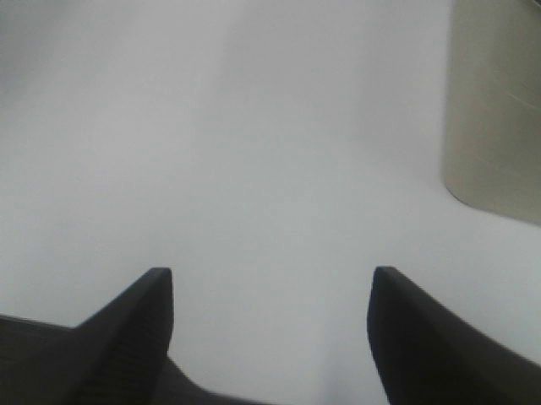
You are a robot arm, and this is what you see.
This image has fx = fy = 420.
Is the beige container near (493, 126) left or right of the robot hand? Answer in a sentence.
Relative to my fingers, the beige container near (493, 126) is on my right.
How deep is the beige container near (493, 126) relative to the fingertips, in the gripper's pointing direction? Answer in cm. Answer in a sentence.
Moving straight along its axis, the tool tip reaches the level of the beige container near (493, 126) after 18.5 centimeters.
